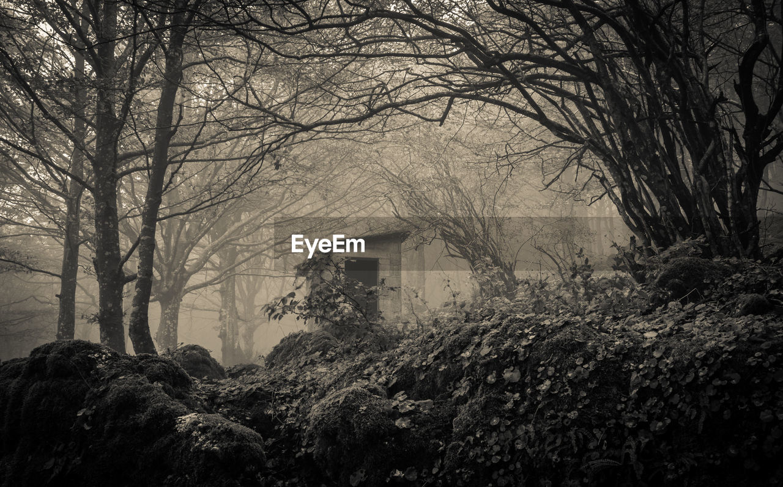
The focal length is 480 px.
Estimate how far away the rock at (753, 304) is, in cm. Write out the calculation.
Edges: (735, 305), (770, 303)
Real span ≈ 23.4 cm
Apparent span = √((770 - 735)² + (305 - 303)²) = 35 px
Depth = focal length · real span / apparent span = 480 · 23.4 / 35 = 320.9 cm
